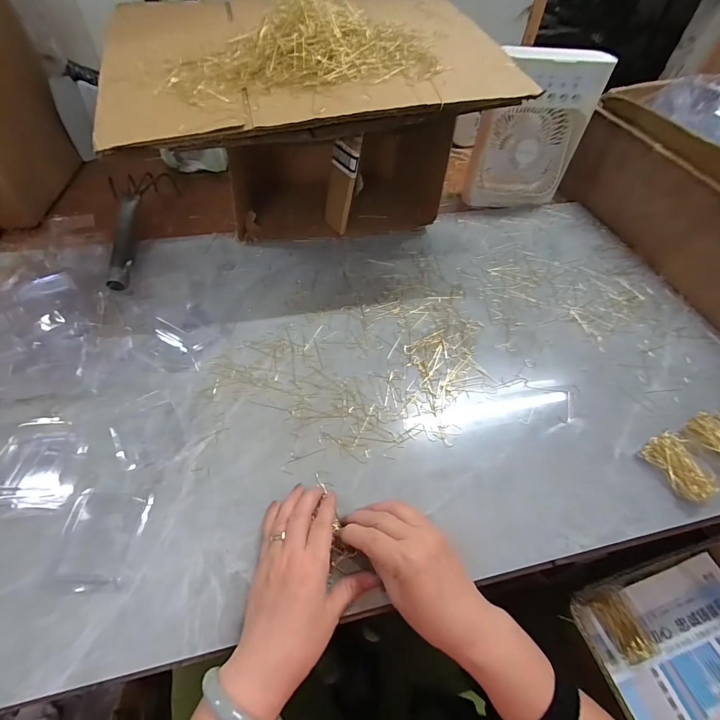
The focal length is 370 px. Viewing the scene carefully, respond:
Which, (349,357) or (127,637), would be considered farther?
(349,357)

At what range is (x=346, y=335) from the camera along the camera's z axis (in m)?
0.52

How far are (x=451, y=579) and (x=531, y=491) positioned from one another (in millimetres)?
154

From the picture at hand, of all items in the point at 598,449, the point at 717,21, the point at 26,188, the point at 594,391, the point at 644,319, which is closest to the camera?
the point at 598,449

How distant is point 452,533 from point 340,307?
13.56 inches

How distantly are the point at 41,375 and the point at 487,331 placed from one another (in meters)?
0.59

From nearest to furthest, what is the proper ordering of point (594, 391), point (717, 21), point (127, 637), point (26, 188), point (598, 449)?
point (127, 637)
point (598, 449)
point (594, 391)
point (26, 188)
point (717, 21)

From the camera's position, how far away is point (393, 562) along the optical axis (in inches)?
11.77

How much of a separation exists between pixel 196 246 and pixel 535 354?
1.907 ft

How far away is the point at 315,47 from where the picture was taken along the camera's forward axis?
449 mm

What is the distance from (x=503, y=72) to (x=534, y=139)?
0.27 metres

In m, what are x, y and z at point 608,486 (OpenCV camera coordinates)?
(0.274, 0.139, 0.403)

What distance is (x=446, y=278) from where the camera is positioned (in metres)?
0.61

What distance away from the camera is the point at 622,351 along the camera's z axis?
0.53 m

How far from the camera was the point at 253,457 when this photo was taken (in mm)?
406

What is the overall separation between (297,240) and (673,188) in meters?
0.67

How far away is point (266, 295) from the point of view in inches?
22.25

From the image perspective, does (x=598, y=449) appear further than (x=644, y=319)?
No

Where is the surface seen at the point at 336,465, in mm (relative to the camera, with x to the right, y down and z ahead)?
(-26, 117, 405)

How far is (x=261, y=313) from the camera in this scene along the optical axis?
21.23 inches

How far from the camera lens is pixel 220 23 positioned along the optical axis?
1.747 ft

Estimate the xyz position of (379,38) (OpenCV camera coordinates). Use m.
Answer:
(0.026, -0.424, 0.482)

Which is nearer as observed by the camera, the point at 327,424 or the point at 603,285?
the point at 327,424
